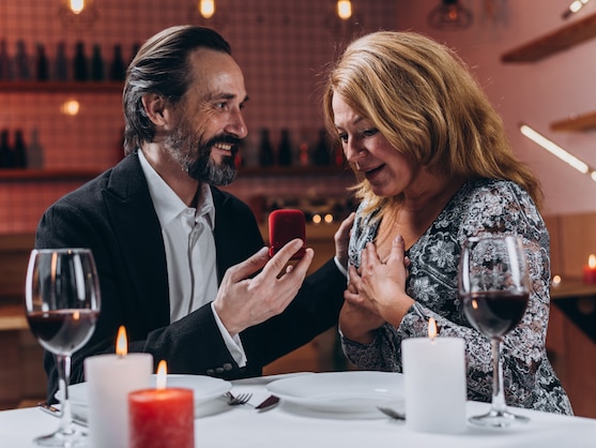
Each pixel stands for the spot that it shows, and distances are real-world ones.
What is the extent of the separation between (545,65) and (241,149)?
90.7 inches

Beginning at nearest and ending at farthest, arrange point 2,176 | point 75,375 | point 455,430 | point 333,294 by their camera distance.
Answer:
1. point 455,430
2. point 75,375
3. point 333,294
4. point 2,176

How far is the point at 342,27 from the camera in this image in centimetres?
562

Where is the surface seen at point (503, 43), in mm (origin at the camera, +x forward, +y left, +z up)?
(4442, -1138, 999)

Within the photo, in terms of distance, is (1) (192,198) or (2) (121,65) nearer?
(1) (192,198)

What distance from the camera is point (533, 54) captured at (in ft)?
12.9

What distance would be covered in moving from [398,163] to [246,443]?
2.86 feet

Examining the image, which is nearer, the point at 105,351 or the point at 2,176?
the point at 105,351

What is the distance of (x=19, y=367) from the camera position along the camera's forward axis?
3719mm

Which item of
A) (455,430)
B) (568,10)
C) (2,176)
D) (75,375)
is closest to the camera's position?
(455,430)

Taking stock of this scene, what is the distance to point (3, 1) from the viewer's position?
5152 millimetres

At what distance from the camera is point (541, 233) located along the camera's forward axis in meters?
1.55

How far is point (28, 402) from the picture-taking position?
2859 mm

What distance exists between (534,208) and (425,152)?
25 centimetres

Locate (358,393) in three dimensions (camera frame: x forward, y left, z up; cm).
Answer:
(114, -9, -24)

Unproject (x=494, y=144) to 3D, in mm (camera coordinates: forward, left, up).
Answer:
(1699, -417, 169)

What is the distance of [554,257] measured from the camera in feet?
12.8

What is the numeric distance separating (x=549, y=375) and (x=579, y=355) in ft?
7.74

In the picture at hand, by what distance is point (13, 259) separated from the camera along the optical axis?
3.74 meters

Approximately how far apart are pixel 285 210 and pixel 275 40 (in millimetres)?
4363

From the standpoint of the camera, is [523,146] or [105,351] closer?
[105,351]

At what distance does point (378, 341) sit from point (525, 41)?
9.67 ft

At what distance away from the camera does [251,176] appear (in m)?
5.67
